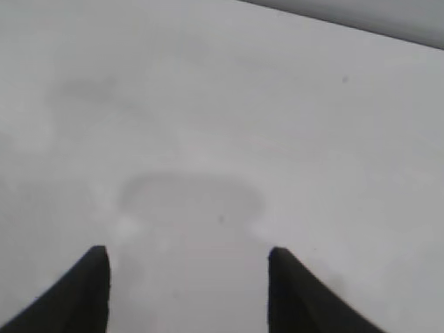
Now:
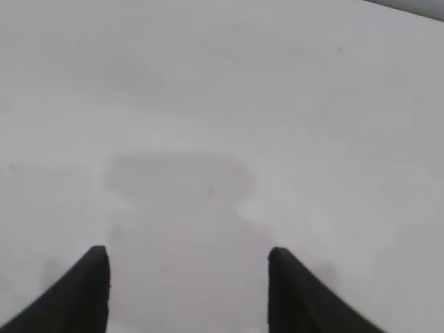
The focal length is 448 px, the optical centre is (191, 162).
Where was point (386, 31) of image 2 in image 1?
[394, 62]
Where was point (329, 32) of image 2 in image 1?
[338, 63]
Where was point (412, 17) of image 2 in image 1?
[419, 48]
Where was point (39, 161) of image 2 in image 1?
[57, 190]
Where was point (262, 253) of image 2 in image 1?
hidden
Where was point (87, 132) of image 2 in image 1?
[103, 162]
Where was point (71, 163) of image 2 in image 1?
[88, 192]
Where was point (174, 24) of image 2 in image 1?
[187, 57]
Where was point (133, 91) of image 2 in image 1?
[148, 122]
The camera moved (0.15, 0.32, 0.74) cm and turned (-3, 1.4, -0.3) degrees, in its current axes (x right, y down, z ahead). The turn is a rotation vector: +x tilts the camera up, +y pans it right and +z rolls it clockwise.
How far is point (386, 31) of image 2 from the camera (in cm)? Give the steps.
In image 1: (394, 62)
Lens distortion: small
Without the rotation = (394, 62) rotated by (3, -1.4, 0.3) degrees = (384, 39)
Disparity in y = 39 - 31 = 8 px, too small to triangulate
Depth: about 31.2 cm
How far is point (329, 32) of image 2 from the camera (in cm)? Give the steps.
In image 1: (338, 63)
Lens distortion: small
Without the rotation = (338, 63) rotated by (3, -1.4, 0.3) degrees = (328, 40)
Disparity in y = 40 - 32 = 8 px, too small to triangulate
Depth: about 31.0 cm
